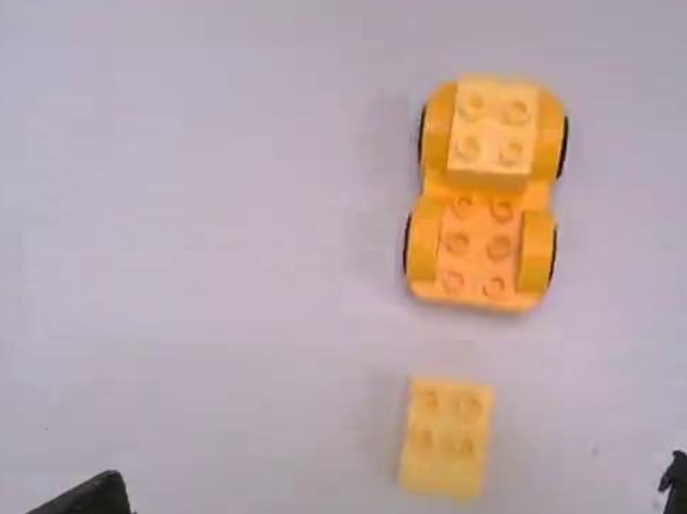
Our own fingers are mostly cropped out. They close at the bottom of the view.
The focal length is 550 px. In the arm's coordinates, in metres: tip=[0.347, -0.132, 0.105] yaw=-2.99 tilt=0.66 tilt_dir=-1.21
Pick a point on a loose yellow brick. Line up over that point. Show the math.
Loose yellow brick: pixel (443, 439)
Where the gripper would land: (448, 448)
Gap right in the picture ≈ -0.002 m
Gap up in the picture ≈ 0.003 m
Picture right, in the arm's axes = (cos(yaw), sin(yaw)) = (cos(-2.99), sin(-2.99)) = (-0.989, -0.151)
Picture up, in the arm's axes = (-sin(yaw), cos(yaw)) = (0.151, -0.989)
Move = gap right · picture right + gap up · picture up = -0.002 · (-0.989, -0.151) + 0.003 · (0.151, -0.989) = (0.002, -0.003) m
Goal = tip + move = (0.347, -0.132) + (0.002, -0.003) = (0.349, -0.135) m
Distance to move = √(0.002² + (-0.003)²) = 0.004 m
Lined up to begin with (within 0.02 m)? 0.004 < 0.02, so yes
